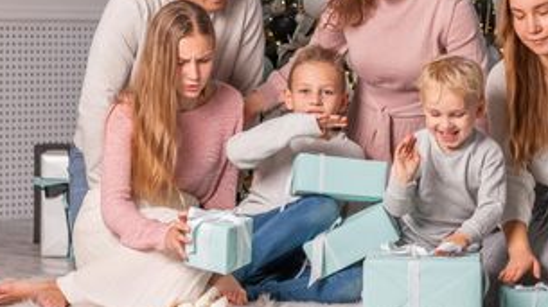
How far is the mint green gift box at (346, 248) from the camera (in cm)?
424.2
